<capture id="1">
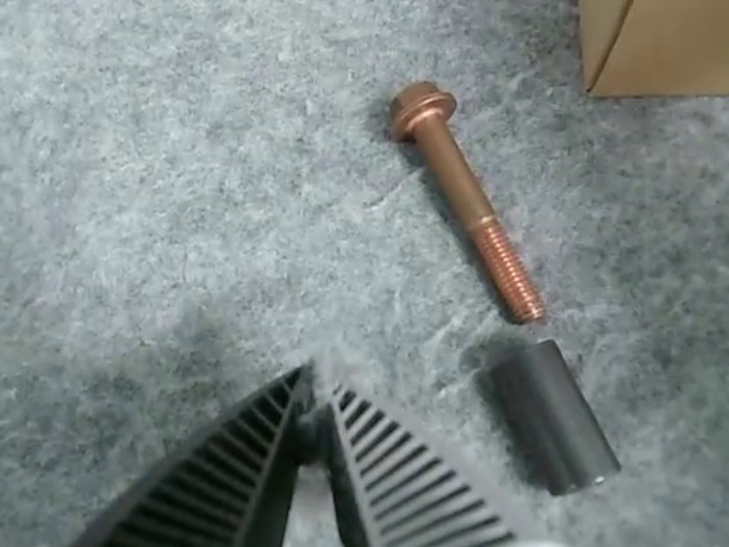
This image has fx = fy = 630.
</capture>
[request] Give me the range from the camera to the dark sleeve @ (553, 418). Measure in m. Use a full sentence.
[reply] The dark sleeve @ (553, 418) has a depth from the camera of 0.148 metres.
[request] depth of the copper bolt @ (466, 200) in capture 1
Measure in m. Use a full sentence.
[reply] The distance from the camera to the copper bolt @ (466, 200) in capture 1 comes out to 0.173 metres.
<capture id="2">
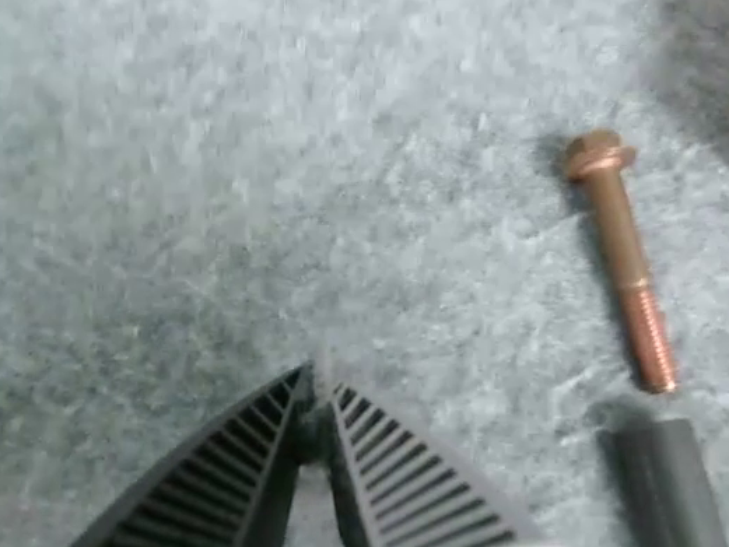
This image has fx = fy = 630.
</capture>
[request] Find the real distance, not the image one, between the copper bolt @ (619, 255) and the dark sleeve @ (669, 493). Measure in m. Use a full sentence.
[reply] Taking depth into account, the copper bolt @ (619, 255) and the dark sleeve @ (669, 493) are 0.062 metres apart.
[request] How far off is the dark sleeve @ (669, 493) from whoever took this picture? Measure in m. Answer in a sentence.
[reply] The distance from the camera to the dark sleeve @ (669, 493) comes out to 0.150 metres.
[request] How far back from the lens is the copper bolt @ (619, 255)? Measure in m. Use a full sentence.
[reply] The estimated depth of the copper bolt @ (619, 255) from the camera is 0.176 metres.
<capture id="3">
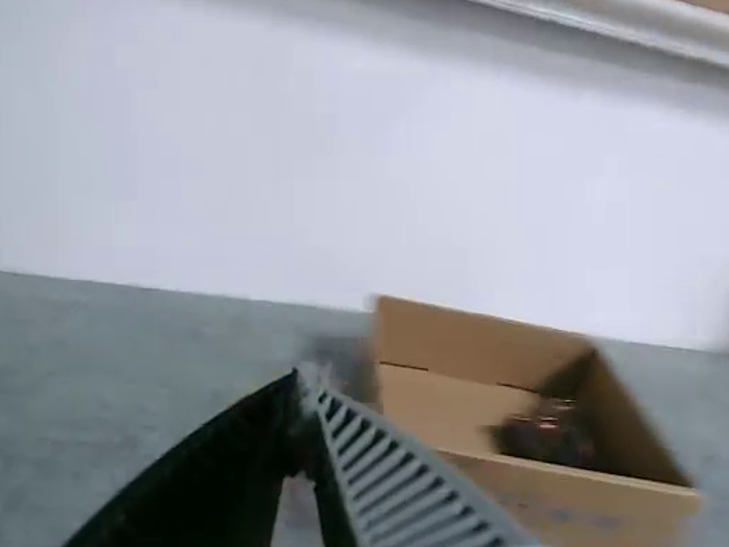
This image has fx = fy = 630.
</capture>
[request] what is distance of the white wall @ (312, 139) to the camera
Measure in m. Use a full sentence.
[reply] Relative to the camera, the white wall @ (312, 139) sits at a depth of 0.436 metres.
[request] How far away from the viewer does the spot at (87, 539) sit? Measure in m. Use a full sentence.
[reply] The z-distance from the camera to the spot at (87, 539) is 0.082 metres.
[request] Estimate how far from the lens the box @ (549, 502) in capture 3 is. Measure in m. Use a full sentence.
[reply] From the lens, the box @ (549, 502) in capture 3 is about 0.292 metres away.
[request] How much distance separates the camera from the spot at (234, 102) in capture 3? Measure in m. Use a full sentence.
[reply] The z-distance from the camera to the spot at (234, 102) in capture 3 is 0.417 metres.
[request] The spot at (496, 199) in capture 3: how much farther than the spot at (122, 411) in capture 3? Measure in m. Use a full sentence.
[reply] Relative to the camera, the spot at (496, 199) in capture 3 is deeper than the spot at (122, 411) in capture 3 by 0.151 metres.
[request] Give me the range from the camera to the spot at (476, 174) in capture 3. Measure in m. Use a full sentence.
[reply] From where the picture was taken, the spot at (476, 174) in capture 3 is about 0.464 metres away.
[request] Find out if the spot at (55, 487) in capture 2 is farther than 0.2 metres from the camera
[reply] no
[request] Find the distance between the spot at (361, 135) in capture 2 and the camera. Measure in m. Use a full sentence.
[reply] The camera is separated from the spot at (361, 135) in capture 2 by 0.194 metres.
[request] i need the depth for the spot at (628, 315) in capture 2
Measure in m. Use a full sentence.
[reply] The scene depth at the spot at (628, 315) in capture 2 is 0.172 metres.
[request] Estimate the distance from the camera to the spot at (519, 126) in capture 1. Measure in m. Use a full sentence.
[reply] Looking through the camera, the spot at (519, 126) in capture 1 is about 0.189 metres away.
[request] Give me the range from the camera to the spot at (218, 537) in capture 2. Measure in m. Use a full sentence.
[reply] The camera sees the spot at (218, 537) in capture 2 at a depth of 0.086 metres.
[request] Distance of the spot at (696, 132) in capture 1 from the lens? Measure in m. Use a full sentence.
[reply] The z-distance from the camera to the spot at (696, 132) in capture 1 is 0.184 metres.
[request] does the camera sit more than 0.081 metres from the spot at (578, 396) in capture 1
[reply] yes
